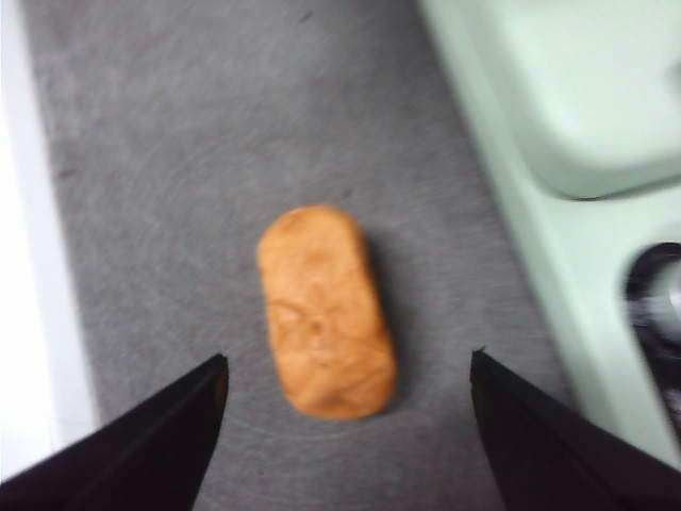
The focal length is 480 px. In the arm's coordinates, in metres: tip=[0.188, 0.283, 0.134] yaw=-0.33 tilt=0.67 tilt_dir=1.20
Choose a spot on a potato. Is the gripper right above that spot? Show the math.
Potato: pixel (325, 309)
Spot straight below the gripper: (343, 380)
Error right in the picture ≈ -0.007 m
Error up in the picture ≈ 0.027 m
Picture right, in the arm's axes = (cos(yaw), sin(yaw)) = (cos(-0.33), sin(-0.33)) = (0.946, -0.324)
Picture up, in the arm's axes = (-sin(yaw), cos(yaw)) = (0.324, 0.946)
Move = error right × picture right + error up × picture up = -0.007 × (0.946, -0.324) + 0.027 × (0.324, 0.946) = (0.002, 0.028) m
New position = tip + move = (0.188, 0.283) + (0.002, 0.028) = (0.190, 0.311) m
Distance to move = √(0.002² + 0.028²) = 0.028 m
Lined up (within 0.02 m)? 0.028 ≥ 0.02, so no
